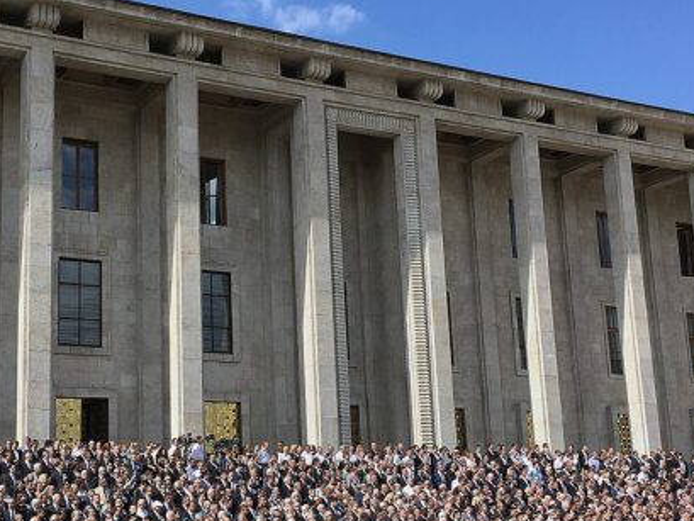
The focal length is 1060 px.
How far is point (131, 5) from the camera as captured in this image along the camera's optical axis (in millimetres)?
28710

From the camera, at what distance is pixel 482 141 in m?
38.1

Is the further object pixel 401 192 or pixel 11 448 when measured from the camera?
pixel 401 192

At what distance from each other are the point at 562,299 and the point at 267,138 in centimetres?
1287

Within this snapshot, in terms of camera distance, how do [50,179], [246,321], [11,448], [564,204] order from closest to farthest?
[11,448]
[50,179]
[246,321]
[564,204]

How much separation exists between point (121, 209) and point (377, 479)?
38.3ft

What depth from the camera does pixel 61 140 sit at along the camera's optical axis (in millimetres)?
30417

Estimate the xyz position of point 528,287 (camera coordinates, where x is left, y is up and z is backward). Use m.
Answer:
(-5.82, -0.89, -34.94)

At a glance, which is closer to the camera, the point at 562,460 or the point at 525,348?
the point at 562,460

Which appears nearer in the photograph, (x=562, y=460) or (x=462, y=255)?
(x=562, y=460)

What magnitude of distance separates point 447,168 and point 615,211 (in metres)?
5.92

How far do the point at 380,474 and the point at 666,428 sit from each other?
61.8ft

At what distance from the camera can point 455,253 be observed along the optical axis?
37437mm

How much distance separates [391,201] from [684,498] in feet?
43.7

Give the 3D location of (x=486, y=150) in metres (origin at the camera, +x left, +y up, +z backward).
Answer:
(-4.84, 3.85, -38.04)

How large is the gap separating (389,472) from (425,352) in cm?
713

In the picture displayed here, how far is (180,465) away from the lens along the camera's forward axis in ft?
74.2

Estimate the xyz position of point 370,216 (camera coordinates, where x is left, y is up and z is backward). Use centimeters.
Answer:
(-77, 146, -3565)

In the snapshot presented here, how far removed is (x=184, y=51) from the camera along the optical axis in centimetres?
2987

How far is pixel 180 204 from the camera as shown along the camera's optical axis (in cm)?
2876

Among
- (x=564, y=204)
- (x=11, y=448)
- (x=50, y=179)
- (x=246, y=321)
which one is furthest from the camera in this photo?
(x=564, y=204)

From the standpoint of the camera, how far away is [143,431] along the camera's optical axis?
29.2 m

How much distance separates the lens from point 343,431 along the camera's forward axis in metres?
29.8
